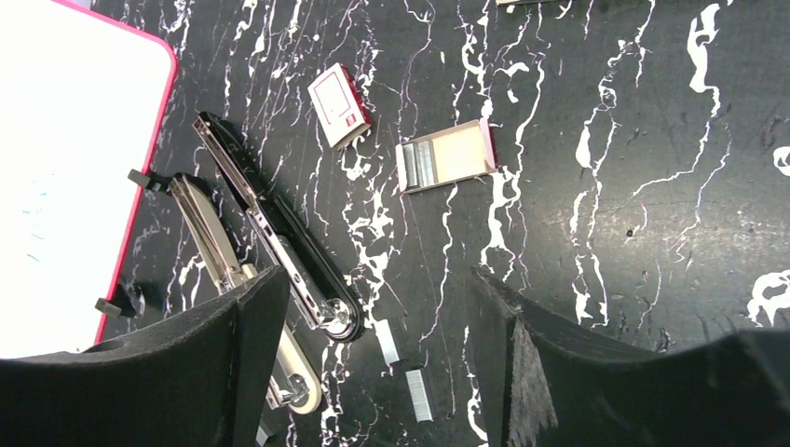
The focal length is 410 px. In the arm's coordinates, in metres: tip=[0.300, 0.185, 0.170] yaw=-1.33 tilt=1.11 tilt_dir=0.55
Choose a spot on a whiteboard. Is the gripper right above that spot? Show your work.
Whiteboard: at (88, 70)
Going straight down, the gripper lands at: (497, 280)
Error right in the picture: about -0.385 m
Error up in the picture: about 0.219 m
Picture right, in the arm's axes = (cos(yaw), sin(yaw)) = (cos(-1.33), sin(-1.33)) = (0.238, -0.971)
Picture up, in the arm's axes = (-sin(yaw), cos(yaw)) = (0.971, 0.238)
Move = error right * picture right + error up * picture up = -0.385 * (0.238, -0.971) + 0.219 * (0.971, 0.238) = (0.121, 0.426) m
Target = tip + move = (0.300, 0.185) + (0.121, 0.426) = (0.421, 0.611) m
Length of the move = sqrt(0.121^2 + 0.426^2) = 0.443 m
Lined up (within 0.02 m)? 0.443 >= 0.02, so no
